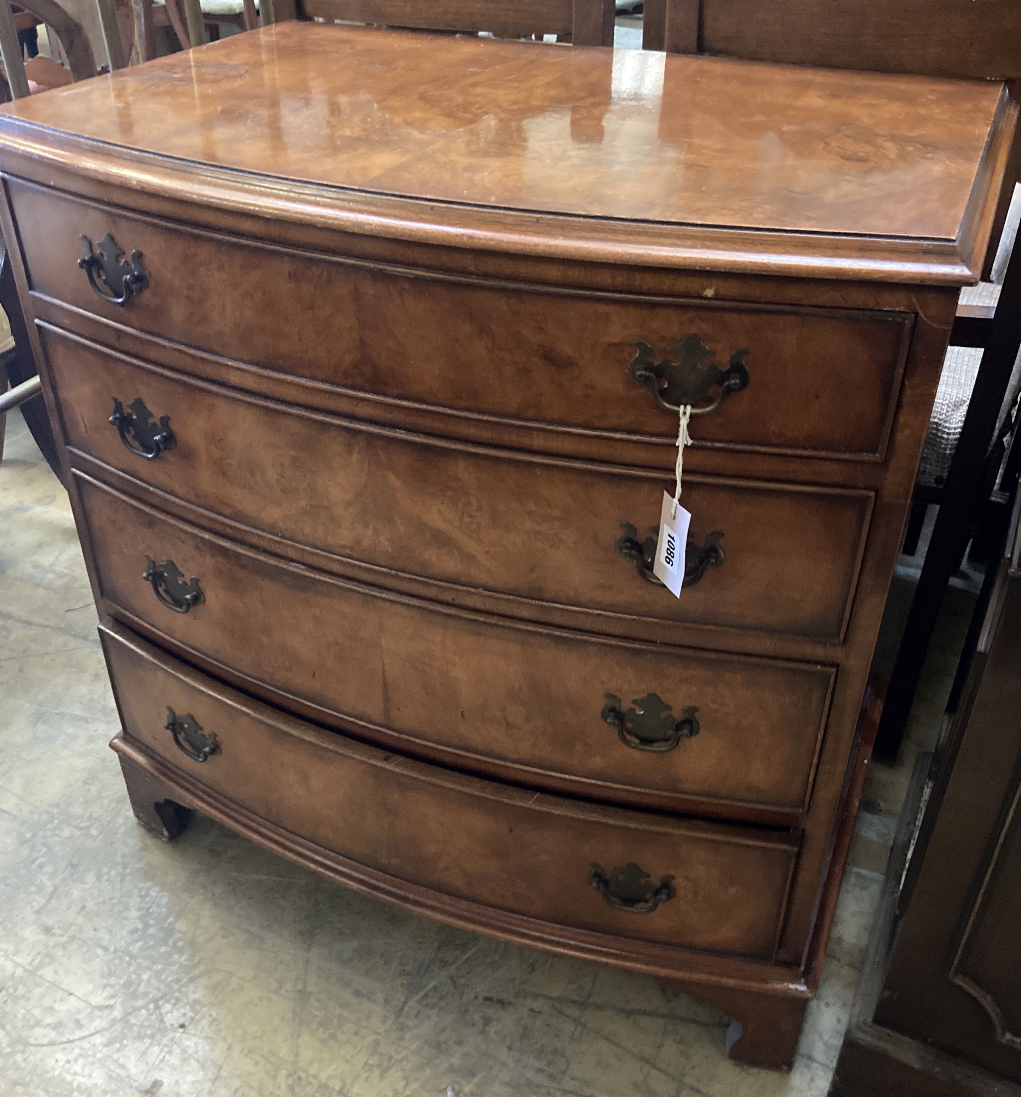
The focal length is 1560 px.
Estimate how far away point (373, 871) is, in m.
1.45
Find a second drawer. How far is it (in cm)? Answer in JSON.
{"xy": [472, 507], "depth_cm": 117.8}
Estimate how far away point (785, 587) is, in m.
1.14
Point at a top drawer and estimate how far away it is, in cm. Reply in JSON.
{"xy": [483, 338], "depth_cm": 109.4}
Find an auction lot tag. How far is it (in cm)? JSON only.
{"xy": [671, 546], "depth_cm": 112.5}
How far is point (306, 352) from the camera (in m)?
1.16
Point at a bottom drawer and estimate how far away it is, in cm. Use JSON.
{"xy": [462, 819], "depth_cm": 135.9}
